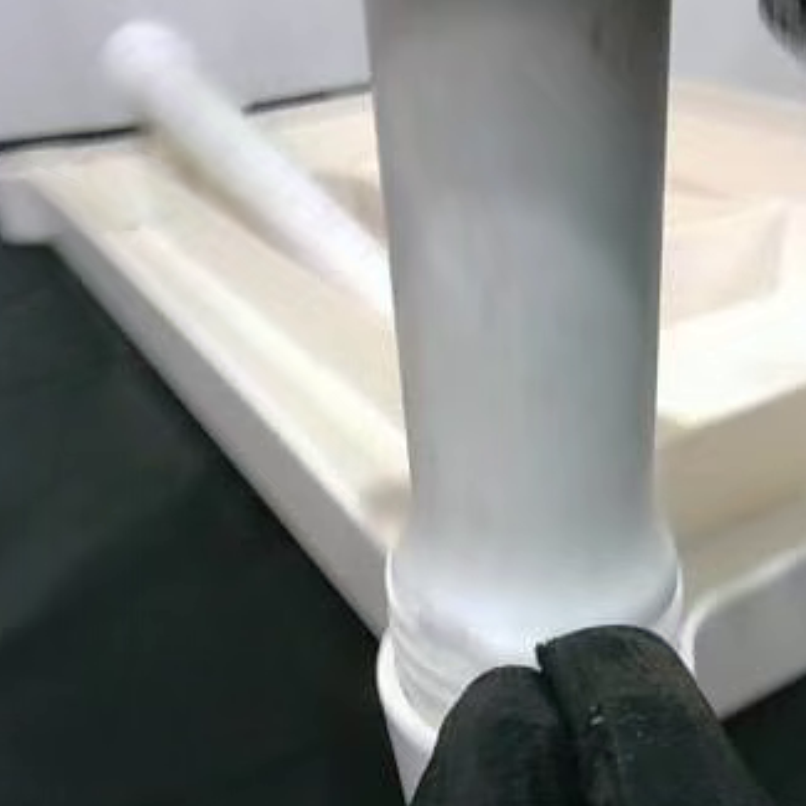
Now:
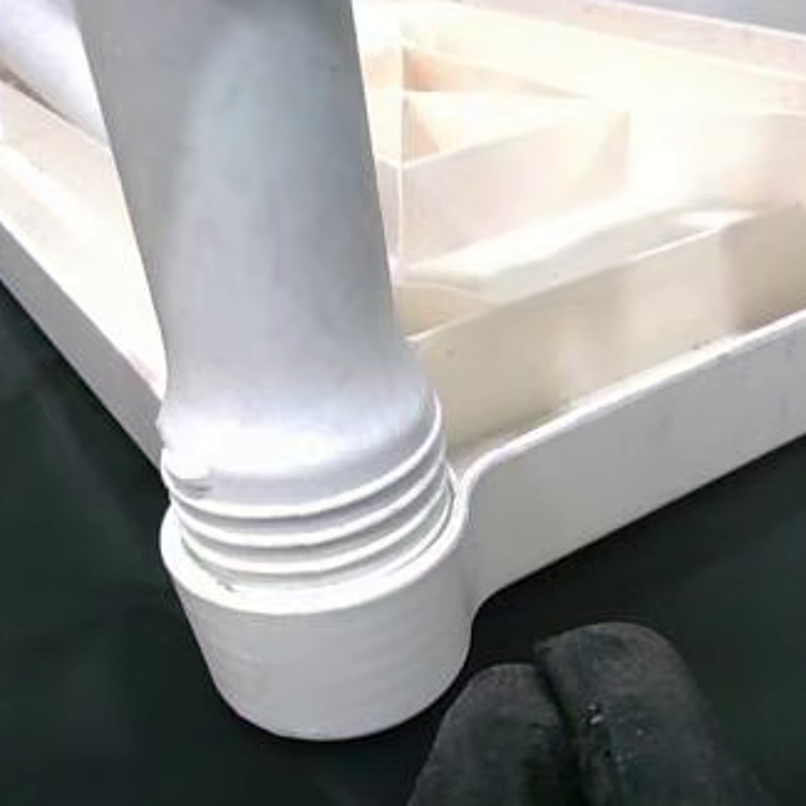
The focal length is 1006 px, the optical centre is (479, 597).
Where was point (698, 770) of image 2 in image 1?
on the gripper
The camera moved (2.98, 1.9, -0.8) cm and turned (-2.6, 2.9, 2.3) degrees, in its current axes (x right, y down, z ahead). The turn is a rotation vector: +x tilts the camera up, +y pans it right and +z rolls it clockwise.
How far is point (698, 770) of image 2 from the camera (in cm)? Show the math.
Same point in image 1: it moves with the camera, so can't triangulate
Depth ≈ 6.8 cm
